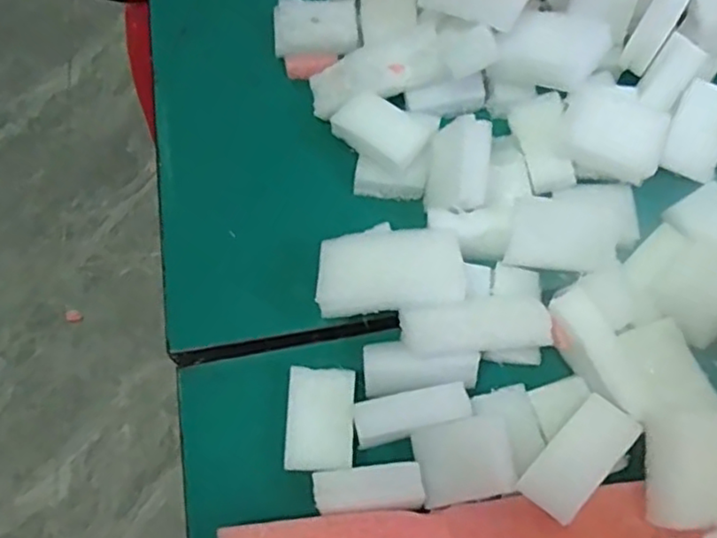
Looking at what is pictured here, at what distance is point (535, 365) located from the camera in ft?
0.98

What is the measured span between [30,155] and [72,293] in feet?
1.04

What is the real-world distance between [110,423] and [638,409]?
0.96m

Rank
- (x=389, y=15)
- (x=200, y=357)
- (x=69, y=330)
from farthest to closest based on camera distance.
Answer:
(x=69, y=330) > (x=389, y=15) > (x=200, y=357)

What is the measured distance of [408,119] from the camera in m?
0.33

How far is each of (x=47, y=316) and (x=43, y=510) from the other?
1.053 feet

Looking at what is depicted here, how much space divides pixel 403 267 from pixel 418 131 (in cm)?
8.0

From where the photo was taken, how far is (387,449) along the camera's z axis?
0.29 metres

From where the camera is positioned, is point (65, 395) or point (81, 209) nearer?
point (65, 395)

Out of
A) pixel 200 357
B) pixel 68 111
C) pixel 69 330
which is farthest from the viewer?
pixel 68 111

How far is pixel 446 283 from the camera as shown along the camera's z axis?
28.8cm

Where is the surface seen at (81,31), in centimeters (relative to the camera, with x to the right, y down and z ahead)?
(-59.0, -50.7, 139.0)

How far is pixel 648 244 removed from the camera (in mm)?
310

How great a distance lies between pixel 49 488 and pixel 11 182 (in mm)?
580

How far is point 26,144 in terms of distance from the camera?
127.0cm

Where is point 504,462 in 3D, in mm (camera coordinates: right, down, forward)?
(59, 78, 272)

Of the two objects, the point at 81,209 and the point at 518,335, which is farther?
the point at 81,209

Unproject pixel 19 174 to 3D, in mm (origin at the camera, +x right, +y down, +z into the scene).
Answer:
(-643, -179, 1238)

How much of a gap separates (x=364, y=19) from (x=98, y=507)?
895 millimetres

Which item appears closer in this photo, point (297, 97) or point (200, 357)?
point (200, 357)

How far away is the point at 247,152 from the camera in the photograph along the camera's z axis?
0.38 m

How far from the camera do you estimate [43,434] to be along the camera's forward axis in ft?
3.42

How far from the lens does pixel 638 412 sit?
10.13 inches
